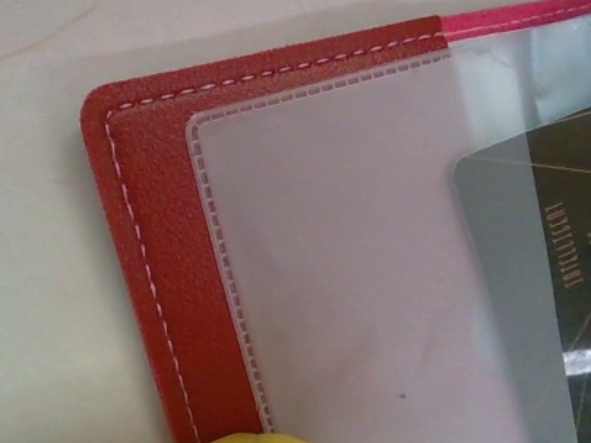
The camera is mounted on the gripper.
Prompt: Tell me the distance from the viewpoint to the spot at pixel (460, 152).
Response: I'd say 100 millimeters.

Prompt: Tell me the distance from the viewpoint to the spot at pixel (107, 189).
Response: I'd say 79 millimeters.

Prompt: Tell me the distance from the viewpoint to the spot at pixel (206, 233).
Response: I'd say 84 millimeters.

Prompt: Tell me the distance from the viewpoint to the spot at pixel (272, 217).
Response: I'd say 88 millimeters.

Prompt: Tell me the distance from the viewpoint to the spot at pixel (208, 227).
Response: I'd say 84 millimeters.

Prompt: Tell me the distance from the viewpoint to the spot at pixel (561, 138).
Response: I'd say 107 millimeters.

